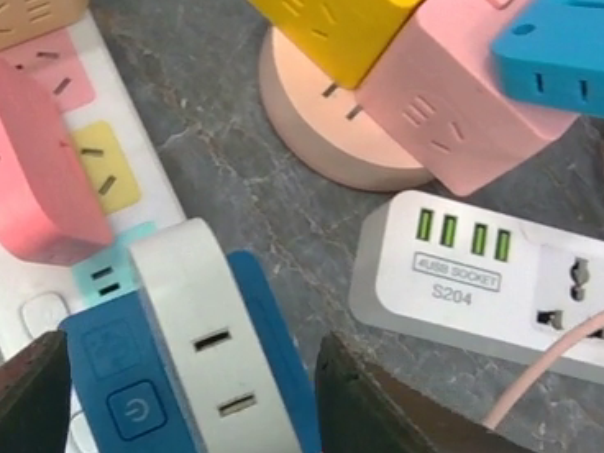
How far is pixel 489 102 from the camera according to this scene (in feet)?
0.768

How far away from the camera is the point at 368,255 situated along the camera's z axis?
280 mm

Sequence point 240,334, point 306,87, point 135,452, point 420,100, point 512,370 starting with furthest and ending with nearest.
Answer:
point 512,370, point 306,87, point 420,100, point 135,452, point 240,334

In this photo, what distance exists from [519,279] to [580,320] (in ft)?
0.090

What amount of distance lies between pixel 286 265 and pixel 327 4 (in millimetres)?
101

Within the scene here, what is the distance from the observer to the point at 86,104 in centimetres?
25.5

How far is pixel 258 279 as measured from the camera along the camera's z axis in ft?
0.631

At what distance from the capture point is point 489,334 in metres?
0.271

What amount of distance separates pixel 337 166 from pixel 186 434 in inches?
5.60

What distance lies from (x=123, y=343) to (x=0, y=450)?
0.090 metres

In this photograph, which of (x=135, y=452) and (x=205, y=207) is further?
(x=205, y=207)

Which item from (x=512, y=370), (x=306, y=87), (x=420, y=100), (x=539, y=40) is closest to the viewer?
(x=539, y=40)

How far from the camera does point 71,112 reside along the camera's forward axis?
9.96 inches

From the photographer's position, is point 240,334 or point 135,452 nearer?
point 240,334

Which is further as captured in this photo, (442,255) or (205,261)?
(442,255)

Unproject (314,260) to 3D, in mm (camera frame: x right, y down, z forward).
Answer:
(4, 14, 293)

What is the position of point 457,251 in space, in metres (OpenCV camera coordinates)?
(0.057, 0.010, 0.276)

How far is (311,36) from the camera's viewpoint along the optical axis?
0.272 metres

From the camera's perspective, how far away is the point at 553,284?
0.283 metres

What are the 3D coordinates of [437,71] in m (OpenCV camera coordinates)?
(0.042, -0.049, 0.239)

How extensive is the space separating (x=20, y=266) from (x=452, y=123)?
156 millimetres

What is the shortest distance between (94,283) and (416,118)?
0.421 feet

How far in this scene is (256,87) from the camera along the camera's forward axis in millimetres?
307
